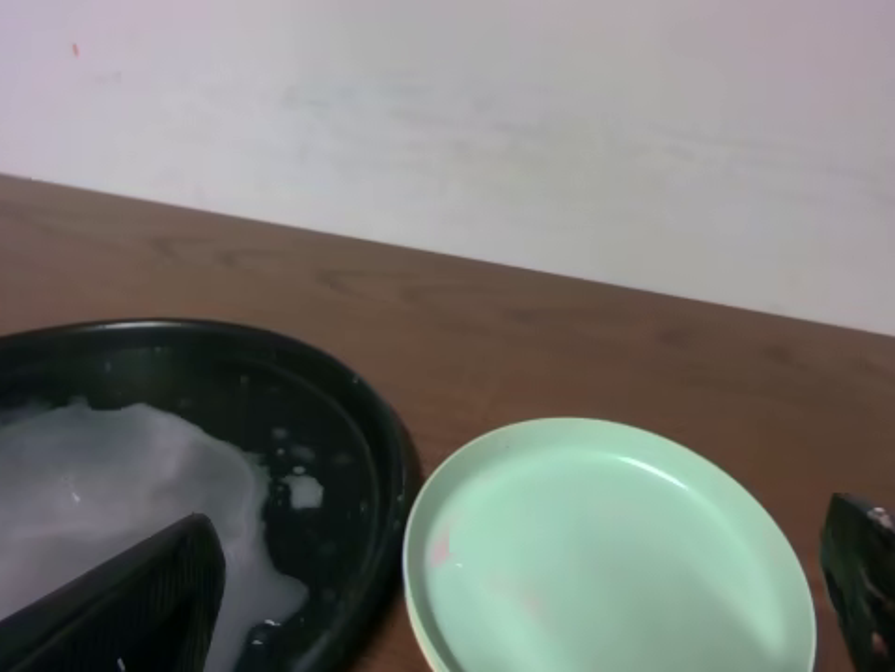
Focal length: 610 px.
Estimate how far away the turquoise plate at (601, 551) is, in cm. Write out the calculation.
Physical size ≈ 18.6 cm
Opposite edges: (403, 545), (791, 545)
Size in pixels = 791 − 403 = 388 px
Depth = focal length × physical size / size in pixels = 610 × 18.6 / 388 = 29.2 cm
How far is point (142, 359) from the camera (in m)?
0.43
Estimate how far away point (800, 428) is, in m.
0.43
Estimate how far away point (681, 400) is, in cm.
45.0
